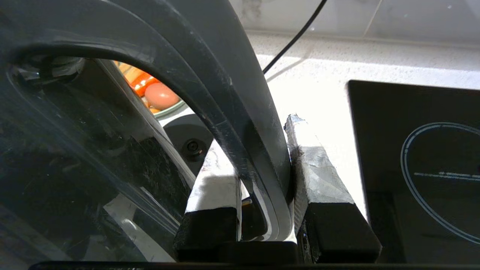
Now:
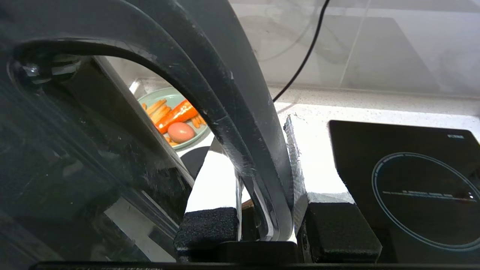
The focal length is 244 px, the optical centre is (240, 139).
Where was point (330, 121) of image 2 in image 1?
[349, 82]
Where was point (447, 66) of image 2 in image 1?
out of view
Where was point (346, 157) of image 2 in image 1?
[369, 128]
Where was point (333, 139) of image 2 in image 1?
[353, 104]
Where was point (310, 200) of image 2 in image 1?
on the gripper
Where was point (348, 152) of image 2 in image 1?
[372, 122]
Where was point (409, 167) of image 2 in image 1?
[447, 141]
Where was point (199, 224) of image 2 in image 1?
on the gripper
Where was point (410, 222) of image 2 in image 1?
[448, 212]
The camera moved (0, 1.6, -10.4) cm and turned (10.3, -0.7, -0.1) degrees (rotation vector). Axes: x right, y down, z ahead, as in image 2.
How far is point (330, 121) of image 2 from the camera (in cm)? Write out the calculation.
Same point in image 1: (349, 82)
Lens distortion: small
Without the rotation = (349, 82) rotated by (-10.3, 0.7, 0.1) degrees = (350, 127)
Parallax in x = 350 - 330 = 20 px
Pixels from centre = 350 - 240 = 110 px
Depth = (focal length * move right - pixels from centre * move ahead) / parallax = (244 * 0 - 110 * (-10.4)) / 20 = (0 - (-1144)) / 20 = 1144 / 20 = 57.2 cm
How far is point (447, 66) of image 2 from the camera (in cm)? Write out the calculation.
Same point in image 1: out of view, so can't triangulate
Depth by eye ~ 51.4 cm
